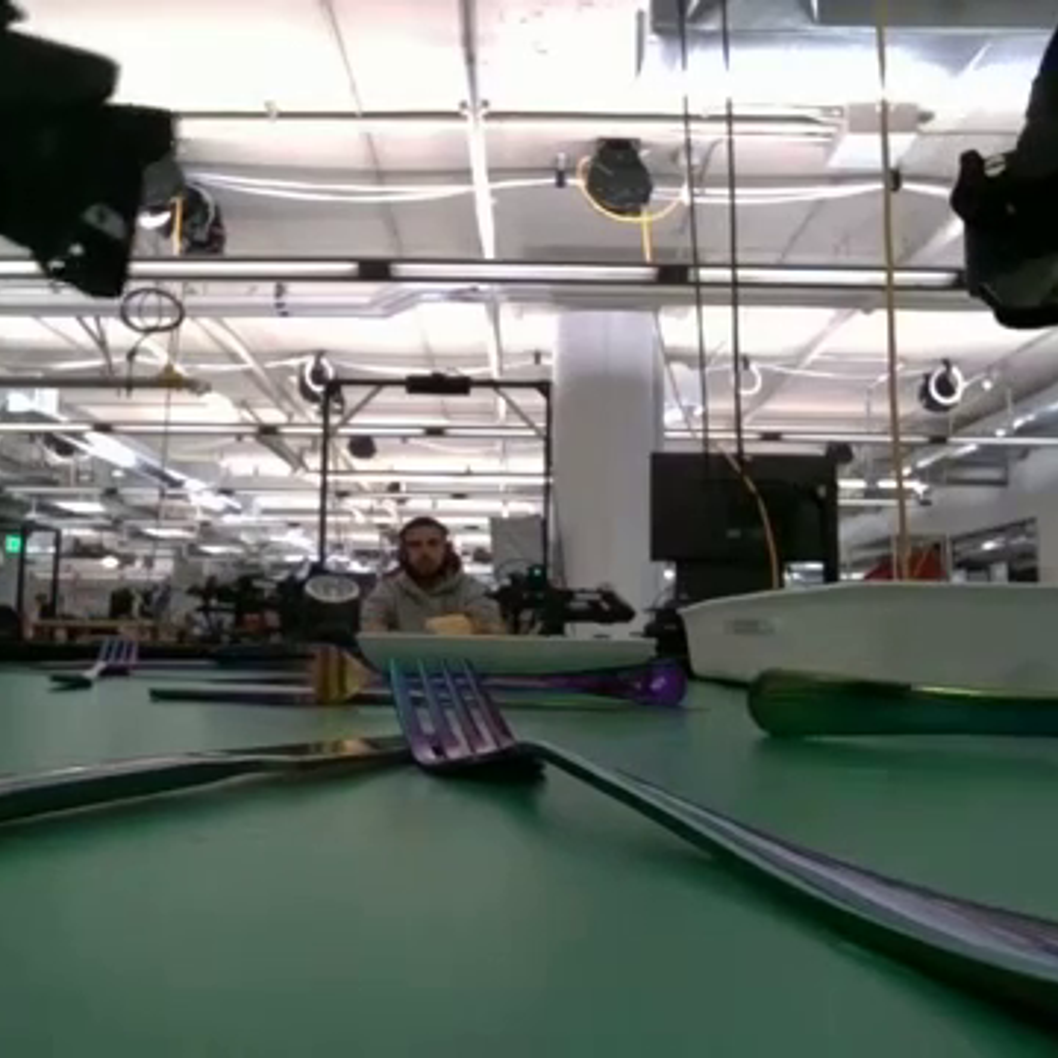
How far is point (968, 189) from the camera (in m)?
0.23
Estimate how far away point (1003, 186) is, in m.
0.22
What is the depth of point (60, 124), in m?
0.32
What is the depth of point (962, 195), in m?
0.24
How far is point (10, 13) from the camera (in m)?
0.35
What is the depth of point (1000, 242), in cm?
23.7
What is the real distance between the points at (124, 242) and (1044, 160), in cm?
32.7
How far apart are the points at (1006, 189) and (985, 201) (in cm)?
0.5
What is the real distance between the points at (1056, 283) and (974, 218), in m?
0.03
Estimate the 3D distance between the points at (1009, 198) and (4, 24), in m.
0.35
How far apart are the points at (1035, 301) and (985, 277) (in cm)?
3.0
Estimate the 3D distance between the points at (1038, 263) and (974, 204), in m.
0.02
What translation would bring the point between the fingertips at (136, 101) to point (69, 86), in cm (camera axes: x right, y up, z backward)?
-1.3, -0.3, 1.5
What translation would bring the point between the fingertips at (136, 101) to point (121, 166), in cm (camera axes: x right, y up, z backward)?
-1.2, -1.2, -2.0
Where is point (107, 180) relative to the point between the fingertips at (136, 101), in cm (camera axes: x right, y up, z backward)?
-1.9, -1.5, -2.4
